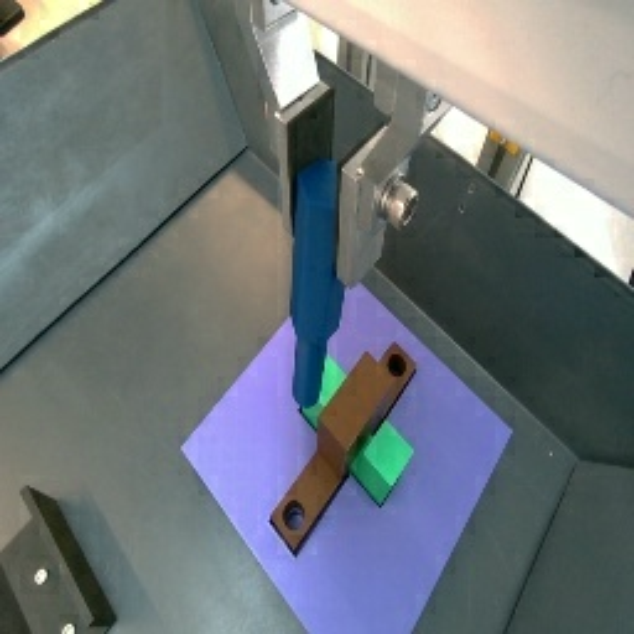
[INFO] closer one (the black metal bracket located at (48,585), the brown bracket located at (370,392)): the brown bracket
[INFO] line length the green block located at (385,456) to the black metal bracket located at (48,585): 33.3 centimeters
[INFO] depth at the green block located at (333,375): 34.0 centimeters
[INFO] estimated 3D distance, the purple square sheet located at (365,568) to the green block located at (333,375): 12.7 centimeters
